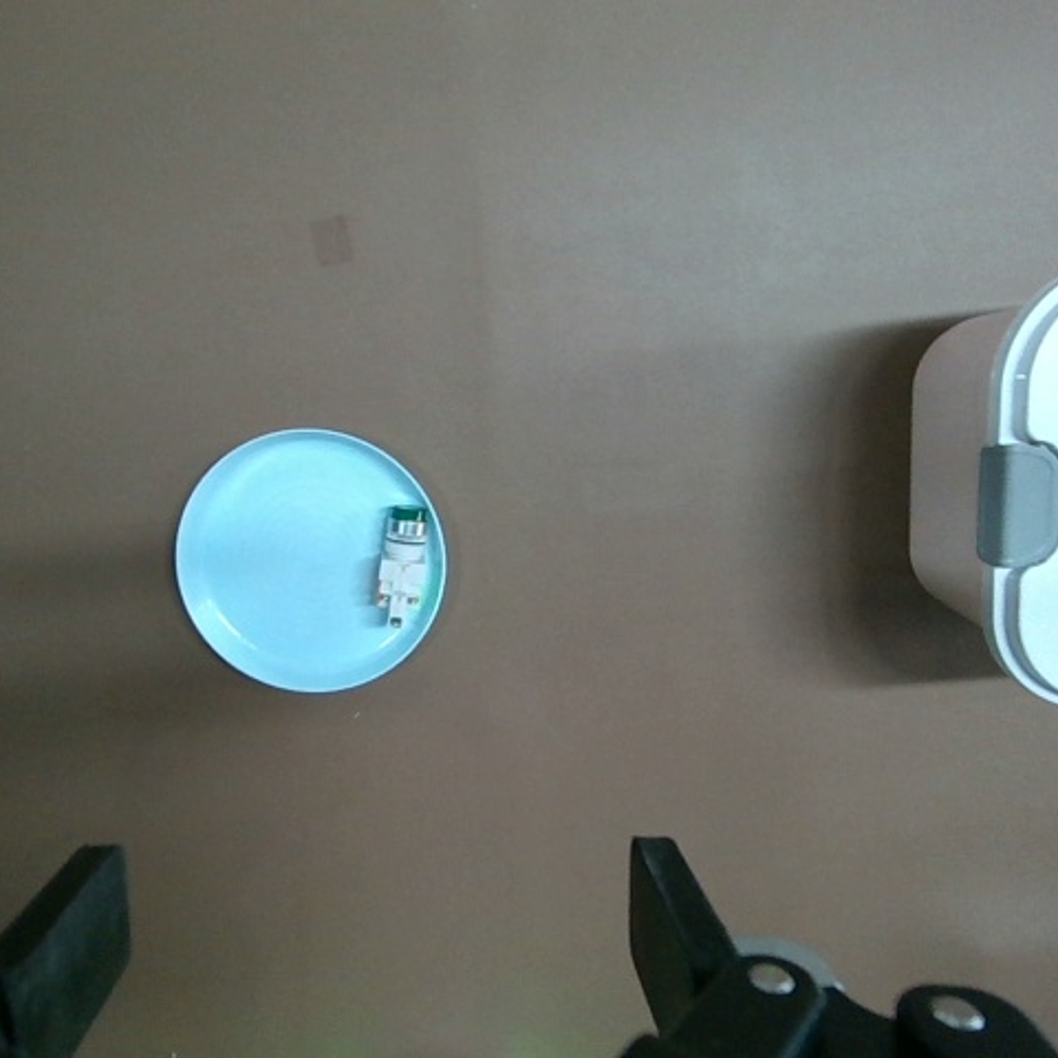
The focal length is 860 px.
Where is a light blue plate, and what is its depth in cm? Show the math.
Location: (263, 571)
Edge pixels: (175, 562), (446, 562)
Size in the image = 446 - 175 = 271 px
True size ≈ 18.7 cm
Distance from the camera = focal length * true size / size in the image = 860 * 18.7 / 271 = 59.3 cm
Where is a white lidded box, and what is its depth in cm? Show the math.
Location: (1056, 510)
Edge pixels: (1022, 307), (1022, 682)
Size in the image = 682 - 307 = 375 px
True size ≈ 19.9 cm
Distance from the camera = focal length * true size / size in the image = 860 * 19.9 / 375 = 45.6 cm
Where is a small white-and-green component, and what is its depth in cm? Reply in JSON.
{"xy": [397, 565], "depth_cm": 56.8}
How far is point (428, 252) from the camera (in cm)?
56.2
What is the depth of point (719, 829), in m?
0.641
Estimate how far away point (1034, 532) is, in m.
0.437
